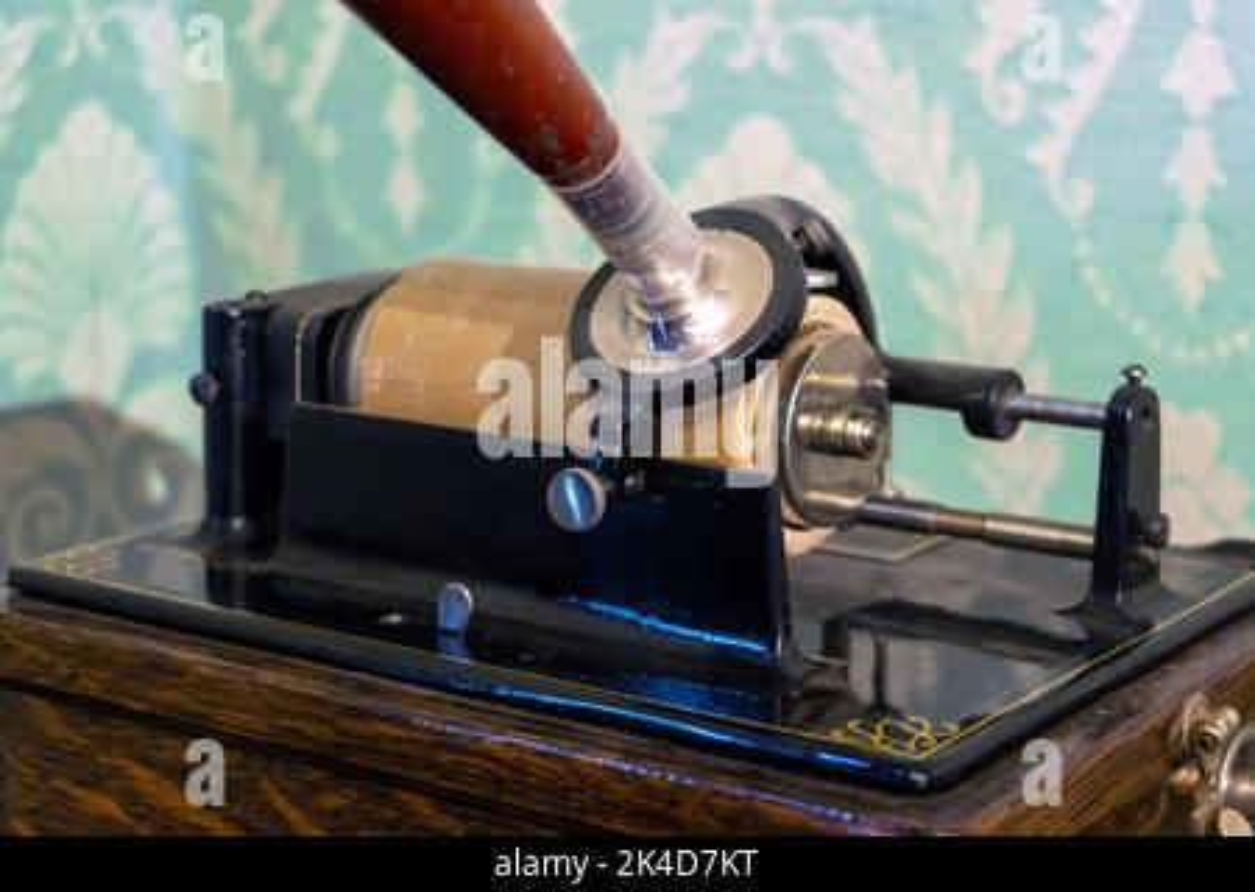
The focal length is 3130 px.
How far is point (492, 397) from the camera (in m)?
0.775
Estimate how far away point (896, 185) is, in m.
0.930
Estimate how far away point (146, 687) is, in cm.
76.6
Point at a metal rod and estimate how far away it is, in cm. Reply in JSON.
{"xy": [988, 528], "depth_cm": 78.4}
